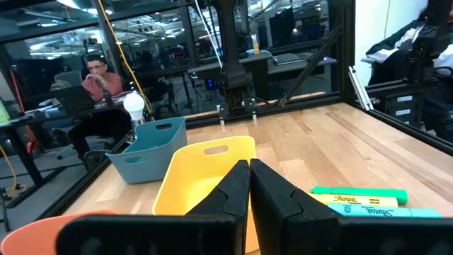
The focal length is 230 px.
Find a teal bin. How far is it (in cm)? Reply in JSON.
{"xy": [142, 163], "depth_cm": 46.2}
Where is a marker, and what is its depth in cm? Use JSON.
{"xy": [320, 190], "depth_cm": 34.5}
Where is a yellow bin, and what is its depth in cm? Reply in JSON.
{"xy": [199, 169], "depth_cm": 44.2}
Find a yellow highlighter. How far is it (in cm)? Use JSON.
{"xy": [381, 201], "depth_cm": 30.5}
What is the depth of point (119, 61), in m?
3.050
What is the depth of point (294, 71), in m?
1.213
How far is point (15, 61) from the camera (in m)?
3.350
